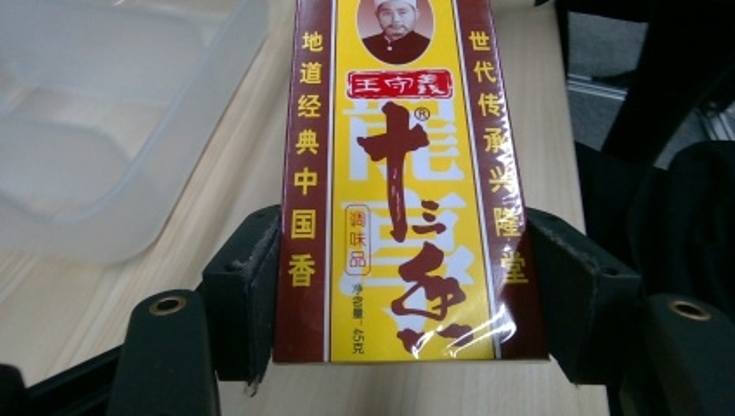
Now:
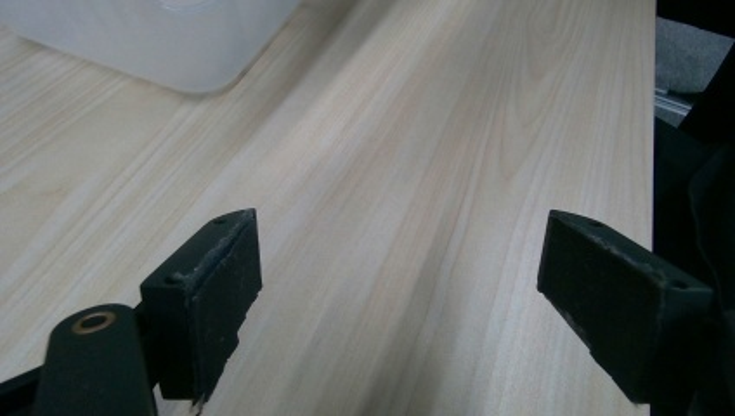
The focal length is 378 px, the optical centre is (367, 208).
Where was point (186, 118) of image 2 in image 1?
[112, 291]
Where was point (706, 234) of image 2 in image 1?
[647, 271]
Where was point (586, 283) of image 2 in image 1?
on the gripper
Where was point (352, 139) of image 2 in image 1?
hidden
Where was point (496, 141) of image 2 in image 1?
hidden
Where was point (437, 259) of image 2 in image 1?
[398, 402]
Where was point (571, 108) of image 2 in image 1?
hidden
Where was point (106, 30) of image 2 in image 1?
[0, 229]
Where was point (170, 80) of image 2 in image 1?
[87, 254]
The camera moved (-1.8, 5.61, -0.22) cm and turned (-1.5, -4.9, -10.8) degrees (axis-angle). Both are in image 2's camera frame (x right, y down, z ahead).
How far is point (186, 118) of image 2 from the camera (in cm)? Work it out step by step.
In image 1: (112, 291)
Lens distortion: small
Without the rotation = (112, 291) rotated by (1.5, 4.9, 10.8) degrees = (148, 233)
Disparity in y = 233 - 118 = 115 px
Pixels from centre = 233 - 208 = 25 px
Depth = (focal length * move down - pixels from centre * move ahead) / disparity = (378 * 5.61 - 25 * (-0.22)) / 115 = (2120.58 - (-5.5)) / 115 = 2126.08 / 115 = 18.5 cm
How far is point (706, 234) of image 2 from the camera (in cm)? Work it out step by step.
In image 1: (647, 271)
Lens distortion: small
Without the rotation = (647, 271) rotated by (1.5, 4.9, 10.8) degrees = (681, 323)
Disparity in y = 323 - 234 = 89 px
Pixels from centre = 323 - 208 = 115 px
Depth = (focal length * move down - pixels from centre * move ahead) / disparity = (378 * 5.61 - 115 * (-0.22)) / 89 = (2120.58 - (-25.3)) / 89 = 2145.88 / 89 = 24.1 cm
